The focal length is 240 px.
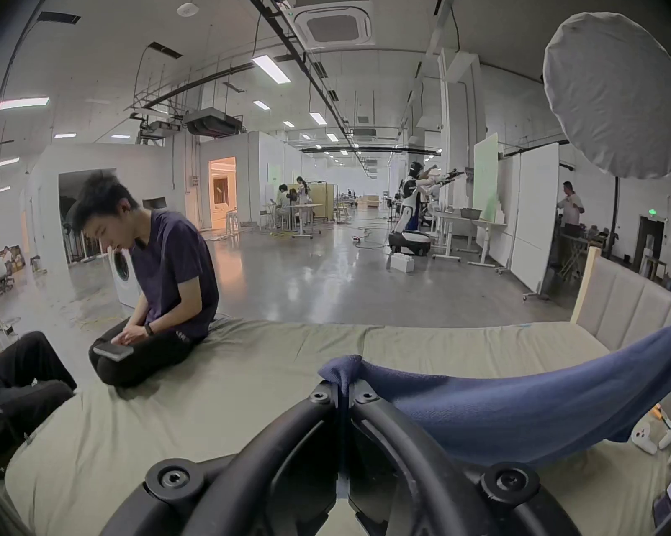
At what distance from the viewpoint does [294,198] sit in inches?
228.93

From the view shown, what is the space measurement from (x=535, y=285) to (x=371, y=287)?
1.994 meters

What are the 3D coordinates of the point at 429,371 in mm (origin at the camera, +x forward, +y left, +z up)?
(635, -282, -311)

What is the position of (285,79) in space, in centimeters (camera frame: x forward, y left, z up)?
(368.4, 99.7, 371.9)

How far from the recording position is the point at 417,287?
8.430ft

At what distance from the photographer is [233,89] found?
5053 mm

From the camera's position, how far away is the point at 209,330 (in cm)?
85.8

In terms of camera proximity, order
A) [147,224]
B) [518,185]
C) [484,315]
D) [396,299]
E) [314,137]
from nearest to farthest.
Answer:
[147,224] → [484,315] → [396,299] → [518,185] → [314,137]

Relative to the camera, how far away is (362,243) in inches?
185.92

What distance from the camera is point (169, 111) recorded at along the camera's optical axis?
4746 mm

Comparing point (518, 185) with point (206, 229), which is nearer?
point (518, 185)

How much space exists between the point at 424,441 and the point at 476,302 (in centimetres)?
253.2

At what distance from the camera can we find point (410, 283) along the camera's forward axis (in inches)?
105.92

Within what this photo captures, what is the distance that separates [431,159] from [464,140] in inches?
61.67

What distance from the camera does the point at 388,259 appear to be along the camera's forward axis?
3.428m

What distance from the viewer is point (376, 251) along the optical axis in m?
4.145

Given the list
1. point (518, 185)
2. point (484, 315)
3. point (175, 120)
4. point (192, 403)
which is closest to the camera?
point (192, 403)

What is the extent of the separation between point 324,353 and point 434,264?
3.097m

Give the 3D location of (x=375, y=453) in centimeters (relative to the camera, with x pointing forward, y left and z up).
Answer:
(6.6, -1.4, -6.5)

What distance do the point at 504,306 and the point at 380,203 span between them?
16.761ft

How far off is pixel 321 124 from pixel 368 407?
8.106 m

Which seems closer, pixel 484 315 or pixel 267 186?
pixel 484 315
